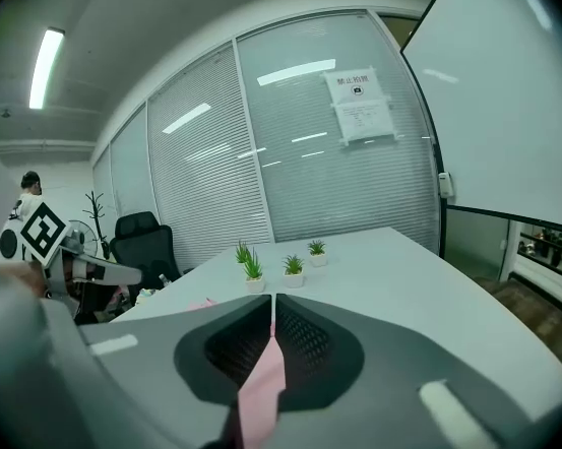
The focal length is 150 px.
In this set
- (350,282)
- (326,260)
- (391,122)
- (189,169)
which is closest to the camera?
(350,282)

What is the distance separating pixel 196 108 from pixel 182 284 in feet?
4.10

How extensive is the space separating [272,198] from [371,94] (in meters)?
0.88

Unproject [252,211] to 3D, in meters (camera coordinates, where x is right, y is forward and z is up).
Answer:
(-0.187, 0.995, 0.084)

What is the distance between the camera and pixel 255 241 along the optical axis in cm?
103.3

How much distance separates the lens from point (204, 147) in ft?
3.22

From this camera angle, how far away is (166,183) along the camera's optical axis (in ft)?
3.75

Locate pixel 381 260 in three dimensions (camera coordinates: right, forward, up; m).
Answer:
(0.326, 0.445, -0.117)

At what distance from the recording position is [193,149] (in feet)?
3.30

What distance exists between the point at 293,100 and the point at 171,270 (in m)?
1.54

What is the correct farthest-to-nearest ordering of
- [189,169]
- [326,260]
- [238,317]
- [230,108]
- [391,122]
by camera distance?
[189,169] > [230,108] > [391,122] > [326,260] > [238,317]

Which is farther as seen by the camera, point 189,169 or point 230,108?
point 189,169

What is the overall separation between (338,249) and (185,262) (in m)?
1.31

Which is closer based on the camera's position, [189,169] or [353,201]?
[353,201]

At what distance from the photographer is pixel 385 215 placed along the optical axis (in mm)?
810

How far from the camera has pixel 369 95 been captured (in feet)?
2.18

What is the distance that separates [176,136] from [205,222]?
787mm

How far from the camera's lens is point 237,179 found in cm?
97.2

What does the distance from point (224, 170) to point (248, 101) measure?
1.644 feet

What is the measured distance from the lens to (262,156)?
2.974 ft

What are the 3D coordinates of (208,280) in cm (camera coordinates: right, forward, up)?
(-28.6, 55.8, -22.6)

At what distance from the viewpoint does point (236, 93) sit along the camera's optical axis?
84.4 cm
